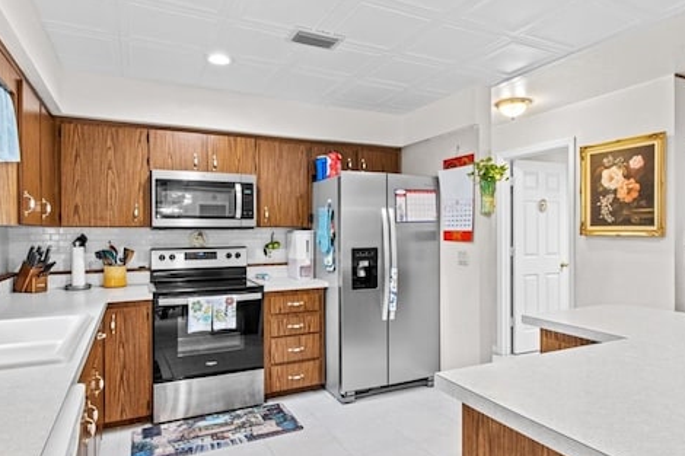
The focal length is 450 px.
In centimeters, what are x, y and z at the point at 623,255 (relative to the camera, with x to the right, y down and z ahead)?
(213, 21, 339)

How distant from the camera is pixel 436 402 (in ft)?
11.2

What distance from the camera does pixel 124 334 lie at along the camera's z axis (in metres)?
2.98

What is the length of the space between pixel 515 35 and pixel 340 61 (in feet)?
3.61

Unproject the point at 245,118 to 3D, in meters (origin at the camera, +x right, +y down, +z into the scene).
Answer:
(-0.80, -0.90, 3.75)

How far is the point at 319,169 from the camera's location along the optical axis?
3.99 m

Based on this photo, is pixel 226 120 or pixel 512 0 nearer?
pixel 512 0

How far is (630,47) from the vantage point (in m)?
2.74

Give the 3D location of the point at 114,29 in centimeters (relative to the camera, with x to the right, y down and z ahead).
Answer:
(-129, -112, 260)

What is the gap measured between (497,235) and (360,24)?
277cm

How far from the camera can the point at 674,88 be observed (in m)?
3.10

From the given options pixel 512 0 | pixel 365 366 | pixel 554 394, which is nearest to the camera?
pixel 554 394

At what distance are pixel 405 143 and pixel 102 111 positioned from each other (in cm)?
259

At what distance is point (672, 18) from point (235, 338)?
10.8 ft

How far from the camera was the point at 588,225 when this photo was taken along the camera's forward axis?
3.66m

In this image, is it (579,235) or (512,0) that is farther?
(579,235)

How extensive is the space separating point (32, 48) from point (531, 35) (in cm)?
267

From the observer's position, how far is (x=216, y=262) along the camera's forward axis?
3779 mm

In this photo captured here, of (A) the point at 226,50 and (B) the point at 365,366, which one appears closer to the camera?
(A) the point at 226,50

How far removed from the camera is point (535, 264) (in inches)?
184

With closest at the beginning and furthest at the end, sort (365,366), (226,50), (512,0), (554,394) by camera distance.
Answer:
(554,394)
(512,0)
(226,50)
(365,366)

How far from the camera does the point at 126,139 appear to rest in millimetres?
3428

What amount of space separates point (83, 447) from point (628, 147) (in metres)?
3.77
